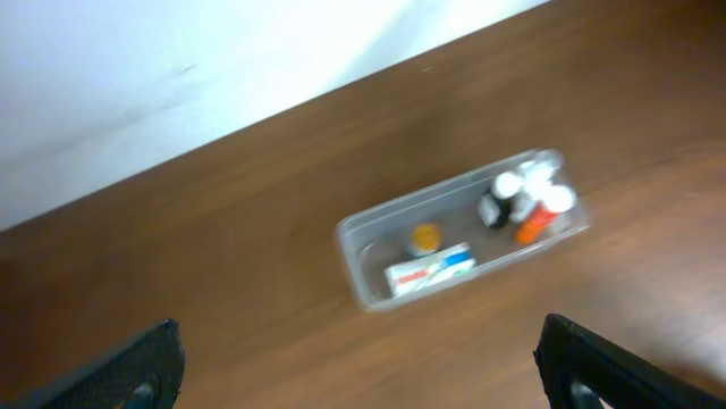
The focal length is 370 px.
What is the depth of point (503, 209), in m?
0.520
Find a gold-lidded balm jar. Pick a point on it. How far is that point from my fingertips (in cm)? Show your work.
Where the fingertips would meet: at (360, 335), depth ≈ 9.5 cm
Gold-lidded balm jar: at (424, 245), depth ≈ 53.3 cm
Forward = object depth − fingertip depth = 53.3 − 9.5 = 43.8 cm
Right of the fingertips ≈ 8.8 cm
Down from the fingertips ≈ 2.5 cm
Distance = √(forward² + right² + down²) = √(43.8² + 8.8² + 2.5²) = 44.7 cm
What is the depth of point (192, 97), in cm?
62.7
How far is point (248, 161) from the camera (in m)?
0.696
